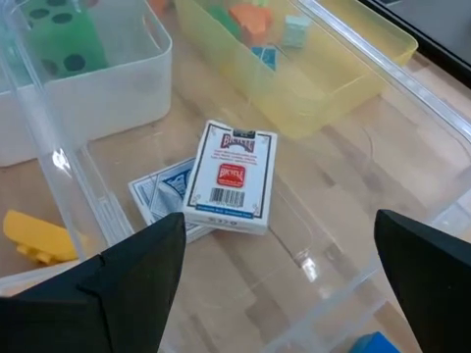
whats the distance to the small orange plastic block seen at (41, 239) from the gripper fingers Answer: 0.200 metres
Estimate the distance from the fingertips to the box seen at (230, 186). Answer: 0.150 metres
